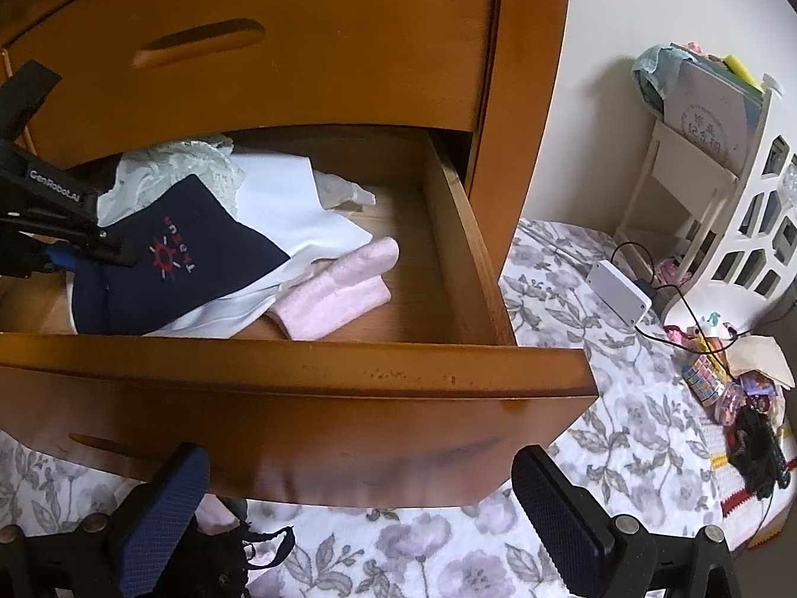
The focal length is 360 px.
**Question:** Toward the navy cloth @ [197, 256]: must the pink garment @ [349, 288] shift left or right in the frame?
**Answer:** Left.

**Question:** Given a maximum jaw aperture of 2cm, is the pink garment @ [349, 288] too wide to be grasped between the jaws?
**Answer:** Yes.

